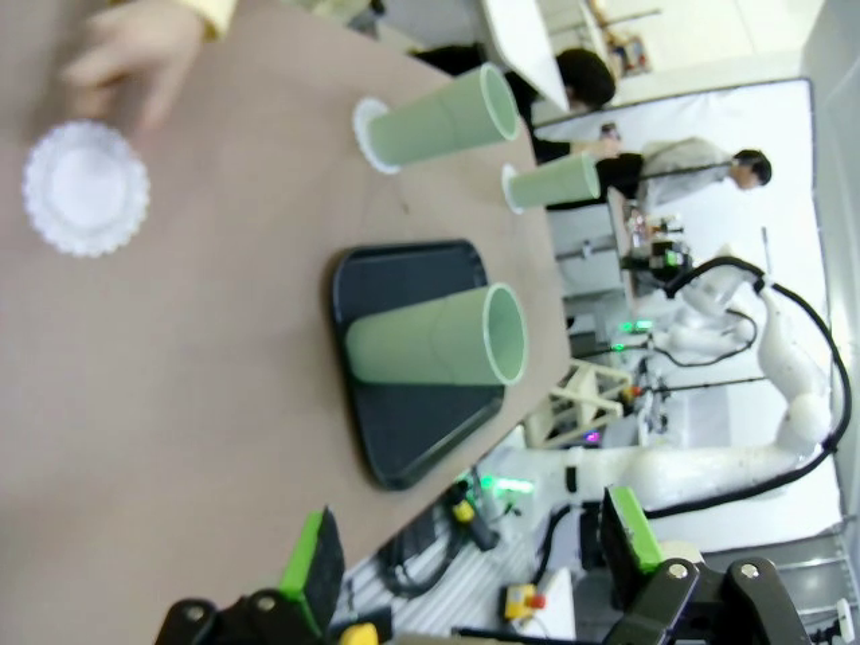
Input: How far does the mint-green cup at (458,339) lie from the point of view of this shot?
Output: Maybe 395 millimetres.
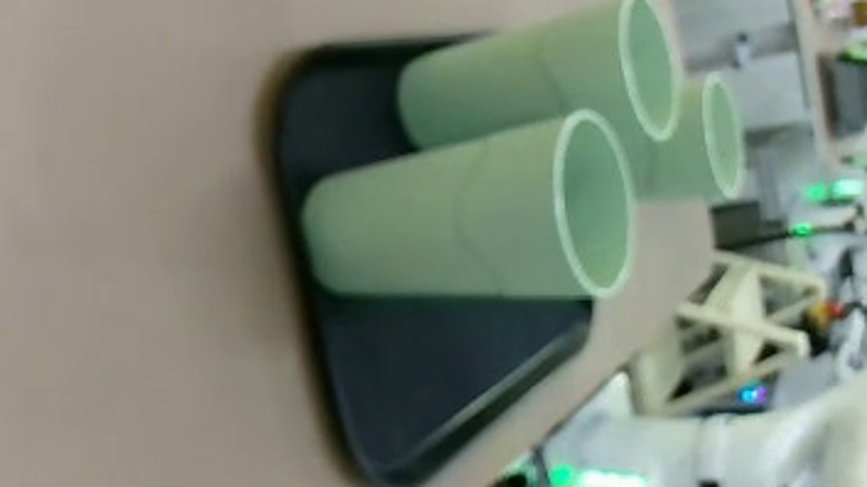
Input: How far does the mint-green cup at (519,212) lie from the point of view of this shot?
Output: Maybe 390 millimetres.
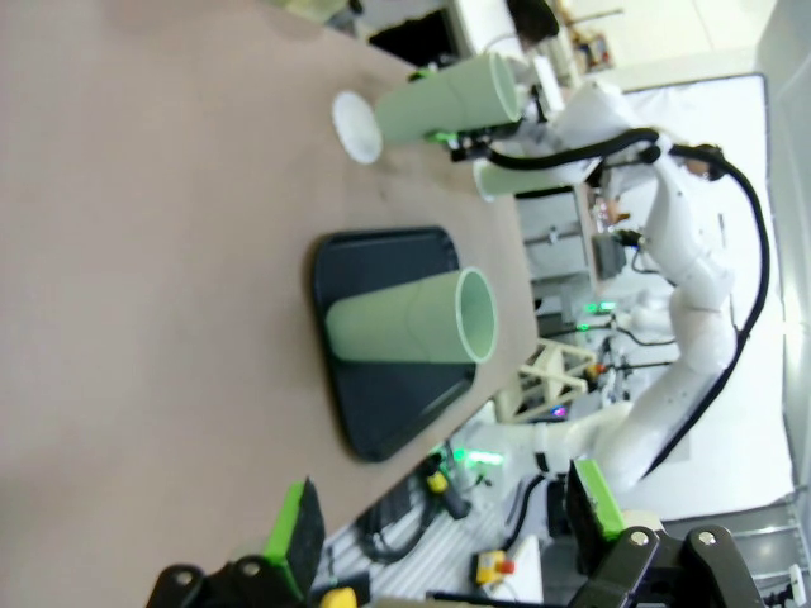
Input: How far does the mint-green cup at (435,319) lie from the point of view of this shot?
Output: Maybe 392 millimetres.
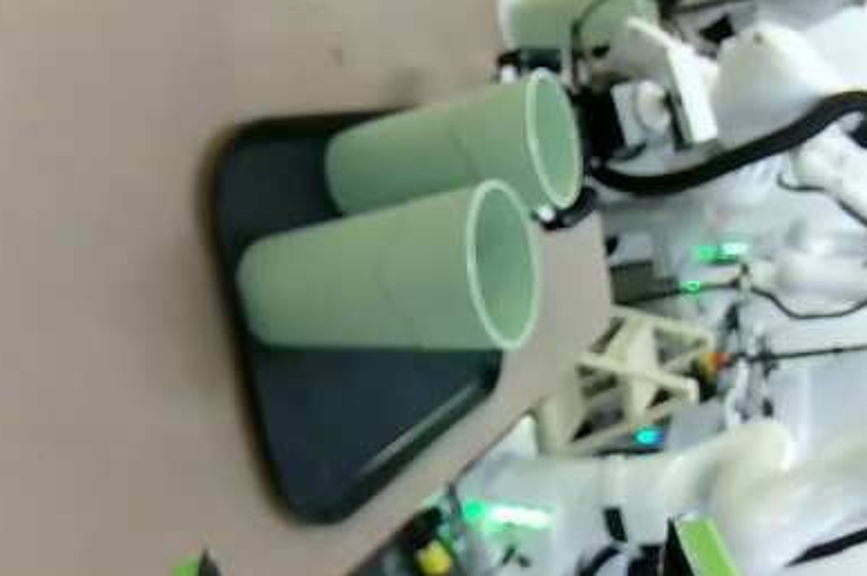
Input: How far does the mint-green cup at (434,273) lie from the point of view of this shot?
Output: Maybe 391 millimetres.
